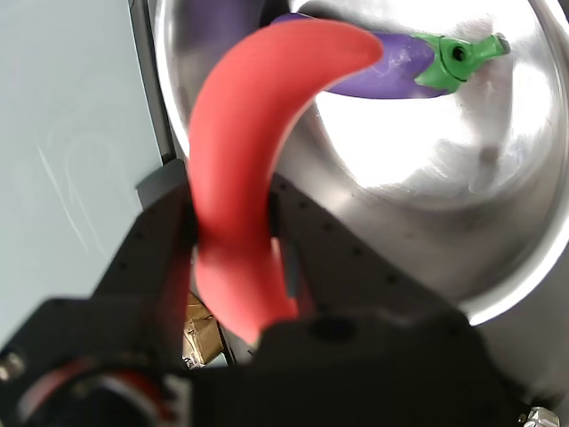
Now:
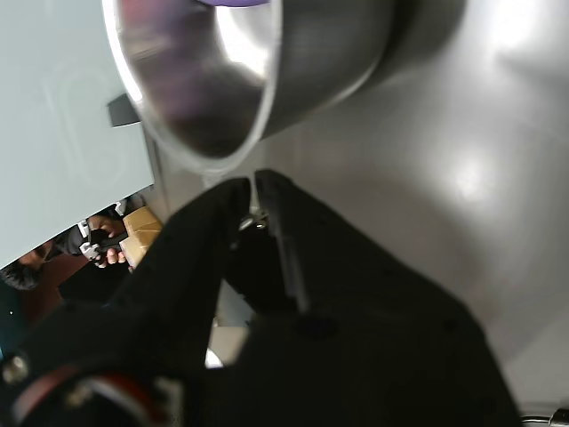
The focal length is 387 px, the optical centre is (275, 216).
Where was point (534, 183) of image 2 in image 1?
out of view
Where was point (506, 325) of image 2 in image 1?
out of view
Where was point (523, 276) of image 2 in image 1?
out of view
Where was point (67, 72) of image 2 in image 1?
[86, 151]
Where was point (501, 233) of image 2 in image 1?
out of view
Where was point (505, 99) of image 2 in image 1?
out of view
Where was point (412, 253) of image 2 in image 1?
[526, 336]
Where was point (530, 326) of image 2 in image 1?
out of view
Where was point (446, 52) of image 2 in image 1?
out of view
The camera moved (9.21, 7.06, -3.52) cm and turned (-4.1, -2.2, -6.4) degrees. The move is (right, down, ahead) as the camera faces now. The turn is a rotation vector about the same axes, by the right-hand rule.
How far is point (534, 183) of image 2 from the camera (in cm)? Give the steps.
In image 1: out of view, so can't triangulate
Depth ≈ 16.4 cm
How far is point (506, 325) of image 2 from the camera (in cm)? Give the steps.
In image 1: out of view, so can't triangulate
Depth ≈ 21.3 cm
